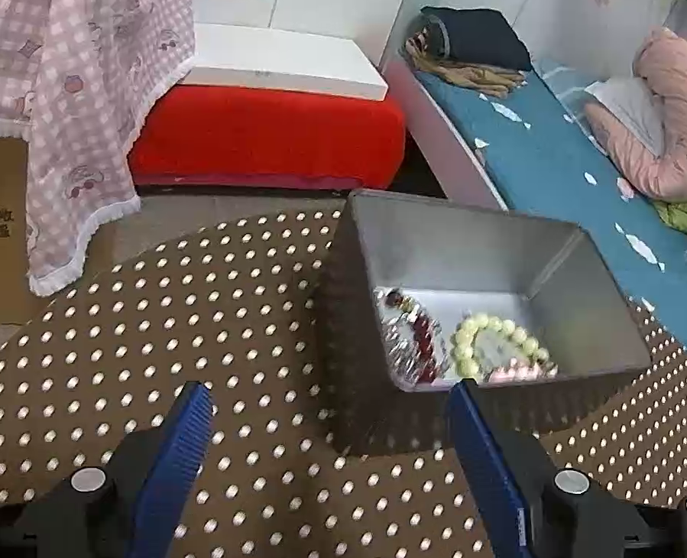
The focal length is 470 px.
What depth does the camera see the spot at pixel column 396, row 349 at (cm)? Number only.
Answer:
23.6
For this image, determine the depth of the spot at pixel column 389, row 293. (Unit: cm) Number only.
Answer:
25.6
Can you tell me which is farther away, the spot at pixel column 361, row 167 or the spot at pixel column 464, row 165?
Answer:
spot at pixel column 361, row 167
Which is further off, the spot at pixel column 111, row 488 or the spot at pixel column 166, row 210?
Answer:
spot at pixel column 166, row 210
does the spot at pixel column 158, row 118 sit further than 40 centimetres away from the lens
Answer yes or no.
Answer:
yes
